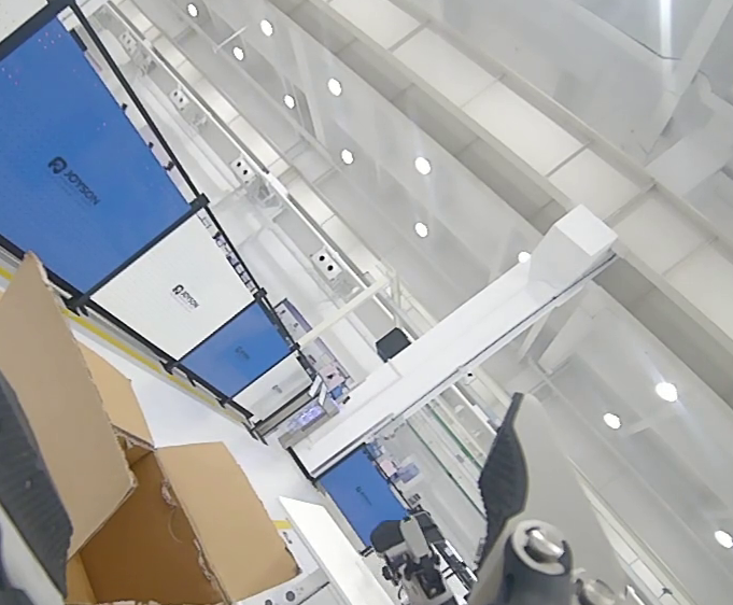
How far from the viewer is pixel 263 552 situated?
0.608 m

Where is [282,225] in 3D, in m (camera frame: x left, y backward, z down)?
(1.615, -10.139, -1.495)

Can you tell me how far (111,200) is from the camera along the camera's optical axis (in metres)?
2.897

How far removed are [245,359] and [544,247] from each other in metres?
4.892

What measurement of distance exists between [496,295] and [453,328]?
0.828 m

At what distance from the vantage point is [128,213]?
10.006 feet

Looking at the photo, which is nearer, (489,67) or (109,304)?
(109,304)

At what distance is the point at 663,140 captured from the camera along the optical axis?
858.0cm

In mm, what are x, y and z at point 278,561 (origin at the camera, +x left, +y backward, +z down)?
(107, -616, 332)

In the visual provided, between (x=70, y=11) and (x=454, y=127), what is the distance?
8200 mm

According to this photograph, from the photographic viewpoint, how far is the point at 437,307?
1013.2 cm

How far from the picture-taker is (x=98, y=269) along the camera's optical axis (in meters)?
3.201

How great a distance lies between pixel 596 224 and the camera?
7899mm

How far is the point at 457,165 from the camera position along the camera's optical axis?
31.613 feet

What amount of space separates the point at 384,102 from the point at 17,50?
28.538 feet

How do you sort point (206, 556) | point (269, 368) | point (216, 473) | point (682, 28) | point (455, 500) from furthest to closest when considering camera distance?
point (455, 500) > point (682, 28) > point (269, 368) > point (216, 473) > point (206, 556)

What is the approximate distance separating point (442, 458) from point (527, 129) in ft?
18.487

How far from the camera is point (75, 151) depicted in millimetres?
2529

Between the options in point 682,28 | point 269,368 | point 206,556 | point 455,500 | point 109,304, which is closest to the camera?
point 206,556

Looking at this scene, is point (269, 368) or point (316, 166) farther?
point (316, 166)

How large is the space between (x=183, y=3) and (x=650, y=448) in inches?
501.93

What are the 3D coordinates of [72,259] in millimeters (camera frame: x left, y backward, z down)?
(1825, -2993, -295)

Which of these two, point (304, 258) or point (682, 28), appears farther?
point (304, 258)
